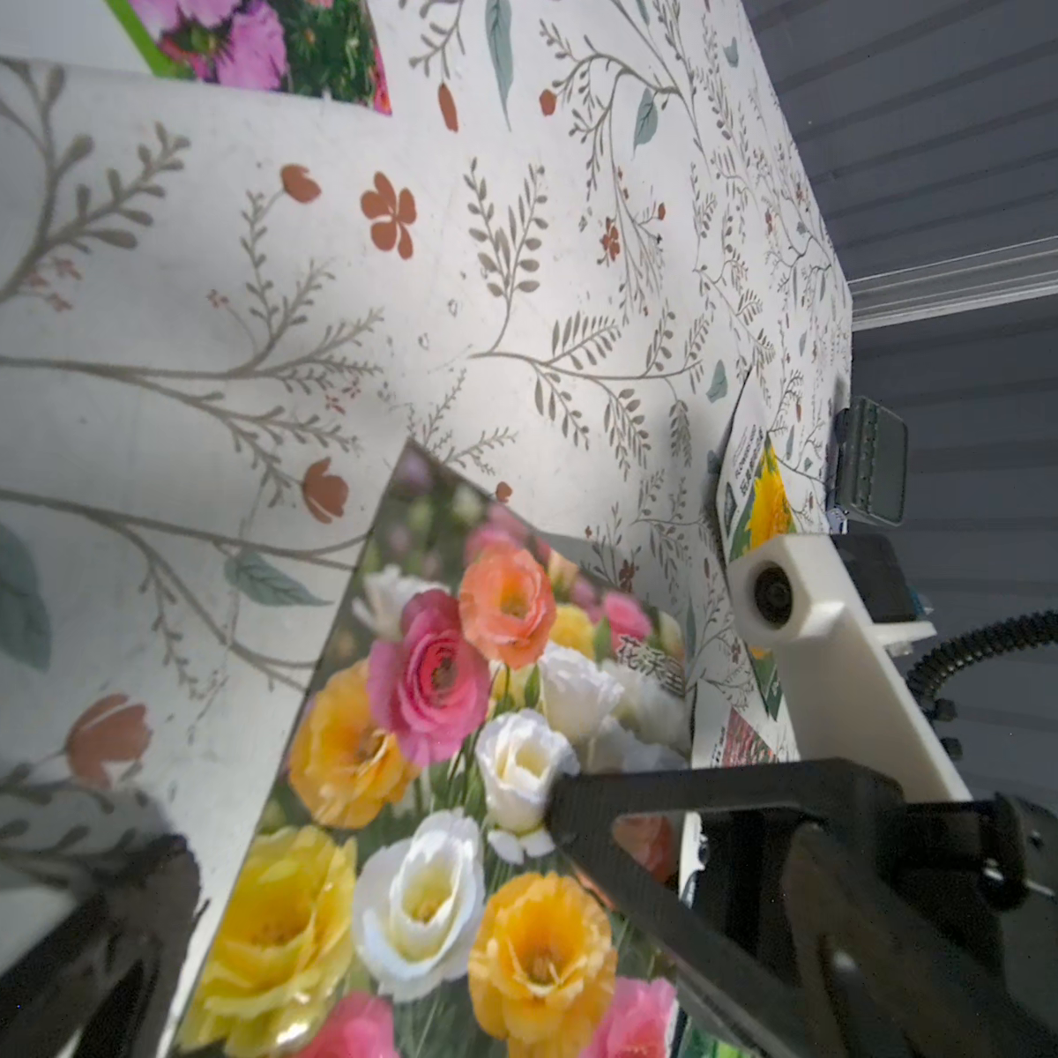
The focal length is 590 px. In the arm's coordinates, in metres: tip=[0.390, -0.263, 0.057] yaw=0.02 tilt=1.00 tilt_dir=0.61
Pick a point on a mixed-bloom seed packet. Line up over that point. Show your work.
Mixed-bloom seed packet: at (413, 931)
Where the gripper would land: (331, 802)
Offset right in the image ≈ 0.018 m
Offset up in the image ≈ -0.031 m
Image right, in the arm's axes = (cos(yaw), sin(yaw)) = (cos(0.02), sin(0.02)) = (1.000, 0.020)
Image up, in the arm's axes = (-sin(yaw), cos(yaw)) = (-0.020, 1.000)
Move = offset right × image right + offset up × image up = 0.018 × (1.000, 0.020) + (-0.031) × (-0.020, 1.000) = (0.019, -0.031) m
Goal = tip + move = (0.390, -0.263) + (0.019, -0.031) = (0.409, -0.294) m
Distance to move = √(0.019² + (-0.031)²) = 0.036 m
Lined up to begin with (within 0.02 m)? 0.036 ≥ 0.02, so no
